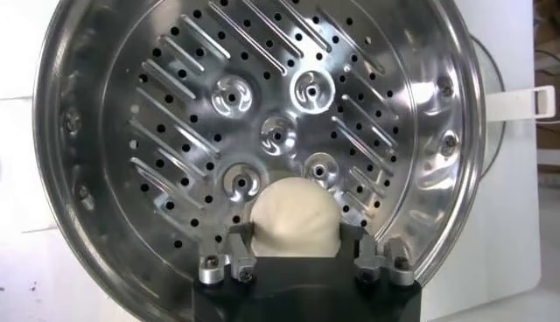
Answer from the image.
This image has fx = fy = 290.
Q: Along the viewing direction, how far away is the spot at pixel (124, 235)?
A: approx. 21.0 centimeters
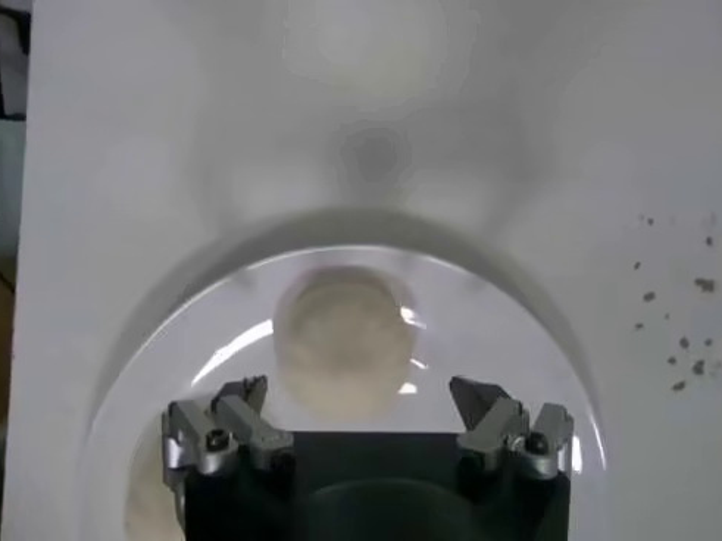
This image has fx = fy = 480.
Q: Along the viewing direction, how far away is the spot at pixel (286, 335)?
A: approx. 27.3 centimeters
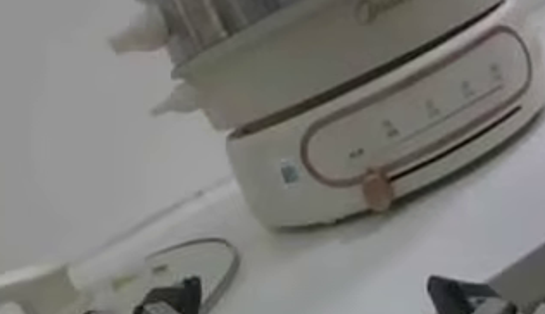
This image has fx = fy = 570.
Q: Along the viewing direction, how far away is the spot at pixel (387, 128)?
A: approx. 37.2 centimeters
